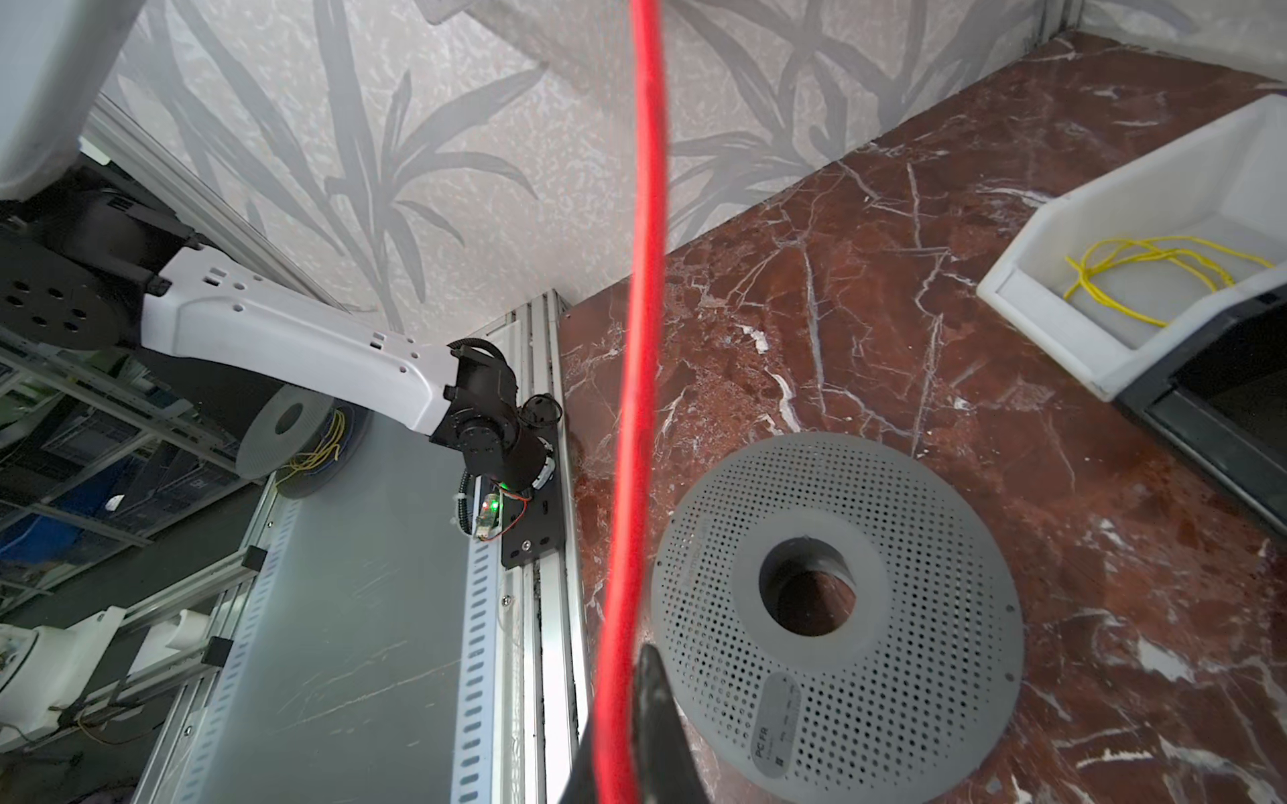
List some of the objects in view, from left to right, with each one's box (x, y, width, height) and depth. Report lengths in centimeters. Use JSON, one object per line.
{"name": "black plastic bin", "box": [108, 494, 82, 41], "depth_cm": 261.3}
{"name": "yellow cable", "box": [275, 408, 71, 78], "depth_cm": 71.1}
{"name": "gray perforated spool", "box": [651, 433, 371, 371], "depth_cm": 22.4}
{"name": "yellow cable", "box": [1063, 236, 211, 92], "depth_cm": 34.9}

